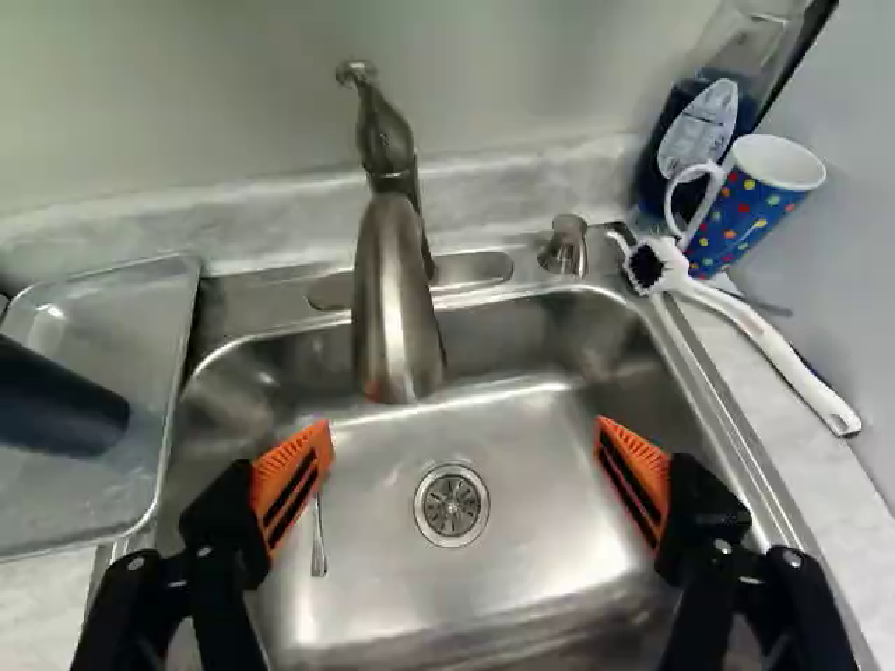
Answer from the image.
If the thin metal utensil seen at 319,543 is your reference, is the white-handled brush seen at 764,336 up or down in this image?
up
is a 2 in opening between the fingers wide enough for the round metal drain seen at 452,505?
Nope.
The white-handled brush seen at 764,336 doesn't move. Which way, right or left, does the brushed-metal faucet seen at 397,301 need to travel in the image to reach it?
right
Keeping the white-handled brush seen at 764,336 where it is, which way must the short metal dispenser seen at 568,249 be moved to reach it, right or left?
right
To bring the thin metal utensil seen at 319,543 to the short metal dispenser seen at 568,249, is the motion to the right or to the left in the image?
right
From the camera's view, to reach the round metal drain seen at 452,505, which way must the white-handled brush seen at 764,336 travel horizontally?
left
